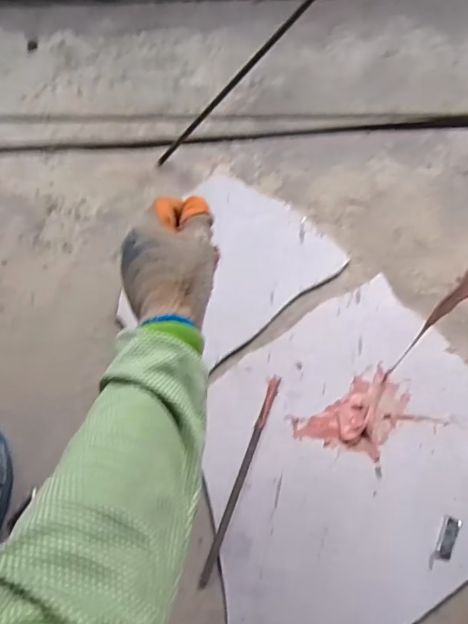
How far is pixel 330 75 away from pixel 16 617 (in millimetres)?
956

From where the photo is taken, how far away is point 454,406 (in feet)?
2.16

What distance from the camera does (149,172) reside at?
0.84m

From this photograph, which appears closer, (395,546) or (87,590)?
(87,590)

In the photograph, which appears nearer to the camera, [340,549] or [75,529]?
[75,529]

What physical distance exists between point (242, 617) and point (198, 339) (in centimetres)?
39.6

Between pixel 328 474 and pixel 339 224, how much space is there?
401mm

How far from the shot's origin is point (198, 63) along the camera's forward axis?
3.068 feet

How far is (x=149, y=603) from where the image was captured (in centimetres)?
25.0

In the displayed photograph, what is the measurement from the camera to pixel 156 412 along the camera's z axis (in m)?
0.32

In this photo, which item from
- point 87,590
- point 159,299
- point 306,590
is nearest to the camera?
point 87,590

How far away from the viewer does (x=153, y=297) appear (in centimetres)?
38.7

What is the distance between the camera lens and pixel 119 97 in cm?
90.6

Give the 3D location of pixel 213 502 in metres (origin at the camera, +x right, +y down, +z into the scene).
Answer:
(-0.026, 0.249, 0.613)

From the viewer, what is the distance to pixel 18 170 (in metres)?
0.85

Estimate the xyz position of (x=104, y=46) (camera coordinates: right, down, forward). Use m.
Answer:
(-0.262, -0.538, 0.971)

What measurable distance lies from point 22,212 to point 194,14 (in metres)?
0.57

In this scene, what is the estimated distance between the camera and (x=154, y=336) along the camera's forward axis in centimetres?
34.7

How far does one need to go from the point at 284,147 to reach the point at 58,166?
1.333 ft

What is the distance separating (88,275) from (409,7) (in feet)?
2.79

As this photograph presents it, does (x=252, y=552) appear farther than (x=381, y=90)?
No

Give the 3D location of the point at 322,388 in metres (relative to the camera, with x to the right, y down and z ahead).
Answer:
(0.127, 0.110, 0.676)

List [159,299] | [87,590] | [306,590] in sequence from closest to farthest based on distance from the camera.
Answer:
[87,590], [159,299], [306,590]
